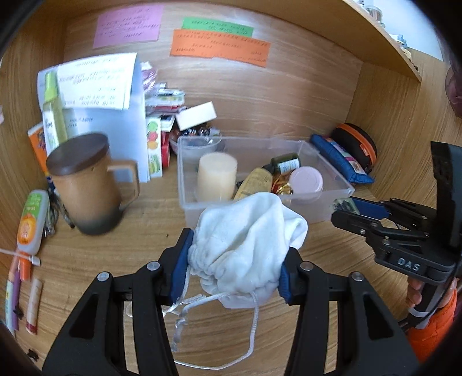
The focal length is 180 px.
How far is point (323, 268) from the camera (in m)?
0.206
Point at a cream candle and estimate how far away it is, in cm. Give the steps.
Location: (217, 167)
Edge pixels: (197, 175), (235, 179)
Span in pixels = √((235 − 197)² + (179 − 175)²) = 38 px
Physical span ≈ 5.1 cm
Depth = focal length × physical span ÷ span in pixels = 180 × 5.1 ÷ 38 = 24.2 cm
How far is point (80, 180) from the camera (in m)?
0.135
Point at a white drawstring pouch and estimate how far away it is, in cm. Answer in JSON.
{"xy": [242, 240], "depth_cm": 9.6}
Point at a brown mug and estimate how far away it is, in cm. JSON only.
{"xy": [80, 166], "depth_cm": 12.8}
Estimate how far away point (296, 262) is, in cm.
7.9
